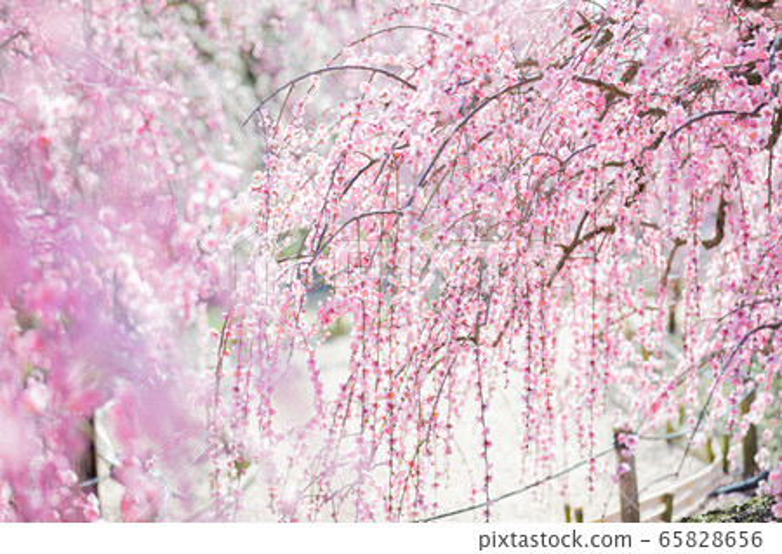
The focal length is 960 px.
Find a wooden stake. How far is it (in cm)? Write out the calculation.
Position in the image: (628, 481)
Endpoints: (621, 429), (631, 521)
Size in pixels = √((631 − 621)² + (521 − 429)²) = 93 px
True size ≈ 45.0 cm
Distance from the camera = focal length × true size / size in pixels = 960 × 45.0 / 93 = 464.5 cm
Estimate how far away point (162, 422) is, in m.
3.346
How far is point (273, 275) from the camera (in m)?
3.228
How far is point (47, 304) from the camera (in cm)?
297.0
